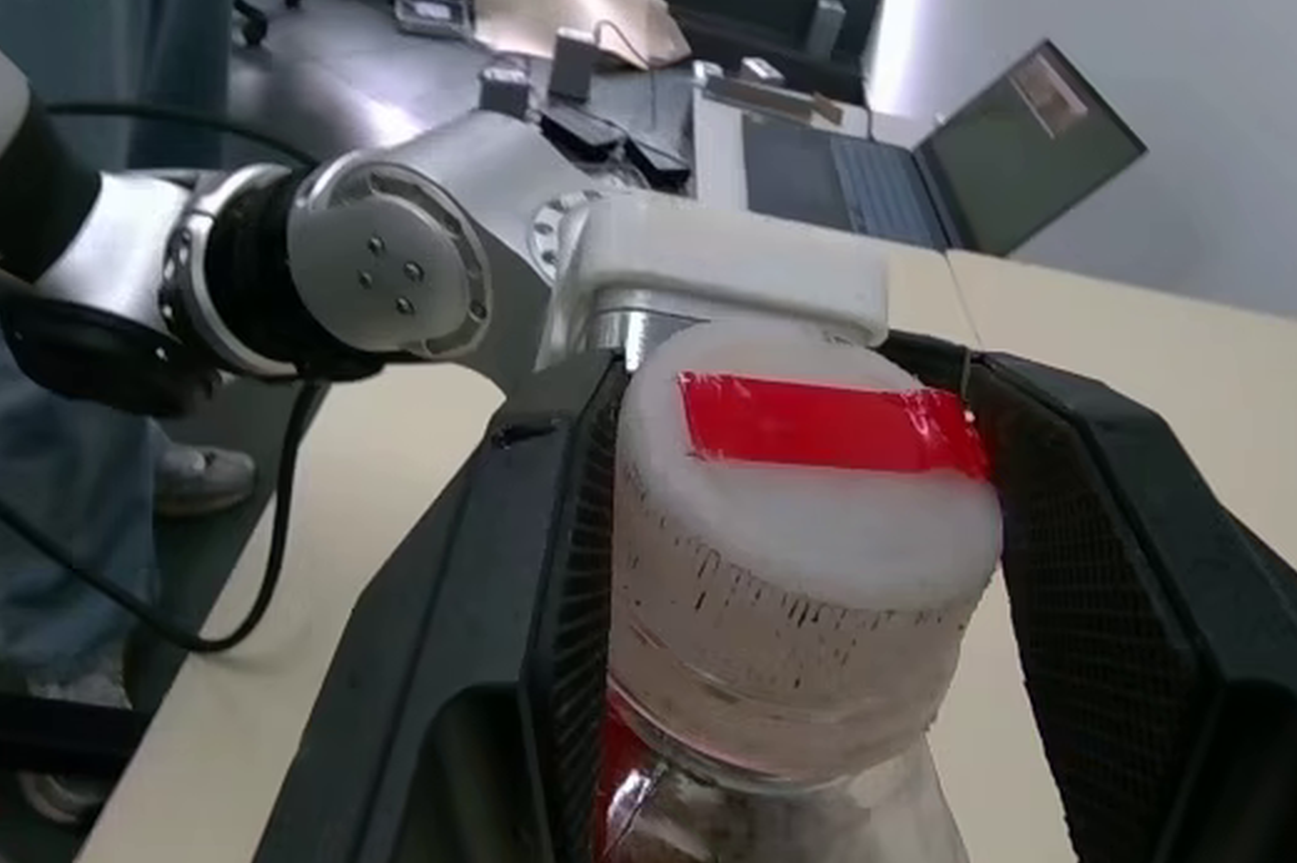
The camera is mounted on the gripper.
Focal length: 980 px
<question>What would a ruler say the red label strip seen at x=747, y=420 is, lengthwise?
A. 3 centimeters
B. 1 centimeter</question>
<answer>A.</answer>
